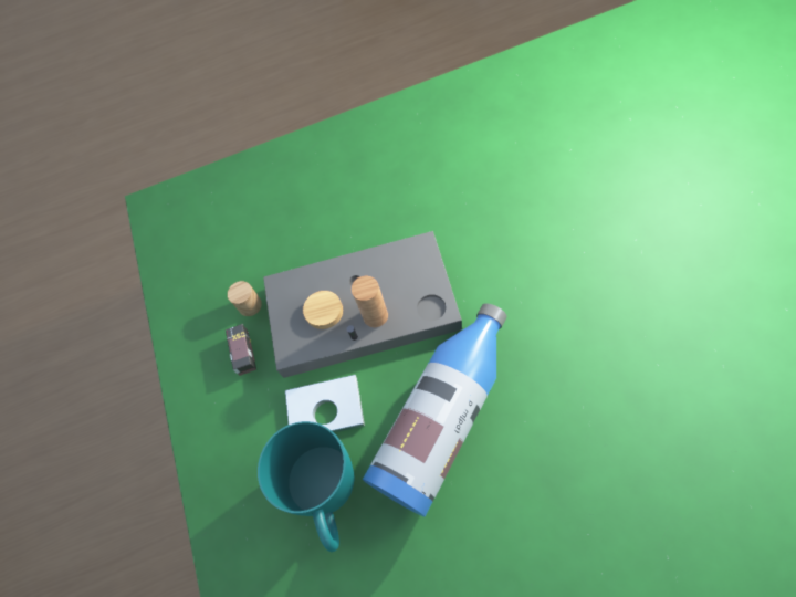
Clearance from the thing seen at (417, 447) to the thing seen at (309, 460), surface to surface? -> 0.5 inches
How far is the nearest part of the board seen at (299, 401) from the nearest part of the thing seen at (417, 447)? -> 1.6 inches
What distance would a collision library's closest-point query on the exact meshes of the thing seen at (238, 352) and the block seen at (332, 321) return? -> 1.2 inches
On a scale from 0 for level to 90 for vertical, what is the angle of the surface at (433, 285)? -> 0°
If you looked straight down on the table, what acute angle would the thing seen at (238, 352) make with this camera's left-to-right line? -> 72°
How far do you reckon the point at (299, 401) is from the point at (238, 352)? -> 3.7 inches
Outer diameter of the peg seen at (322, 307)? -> 1.7 inches
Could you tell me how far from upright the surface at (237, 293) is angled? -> 90°
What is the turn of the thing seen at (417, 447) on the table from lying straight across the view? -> 60°
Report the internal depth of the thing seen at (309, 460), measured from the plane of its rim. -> 2.9 inches
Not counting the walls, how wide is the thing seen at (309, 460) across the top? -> 3.1 inches
